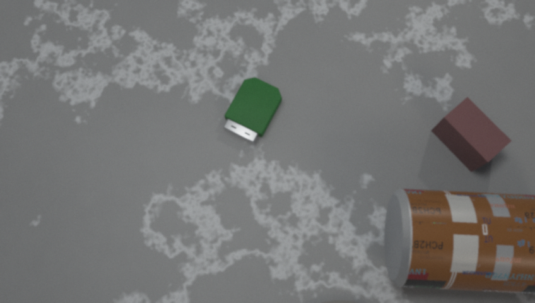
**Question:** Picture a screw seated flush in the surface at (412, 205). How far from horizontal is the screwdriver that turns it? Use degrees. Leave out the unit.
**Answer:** 57

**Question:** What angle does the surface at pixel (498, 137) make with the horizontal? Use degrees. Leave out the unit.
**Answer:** 0

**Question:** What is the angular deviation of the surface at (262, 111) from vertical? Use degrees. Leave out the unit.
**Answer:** 90

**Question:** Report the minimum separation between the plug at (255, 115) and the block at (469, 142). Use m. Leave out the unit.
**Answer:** 0.12

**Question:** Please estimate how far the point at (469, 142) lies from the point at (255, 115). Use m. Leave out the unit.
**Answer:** 0.16

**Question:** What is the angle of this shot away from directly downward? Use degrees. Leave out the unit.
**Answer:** 14

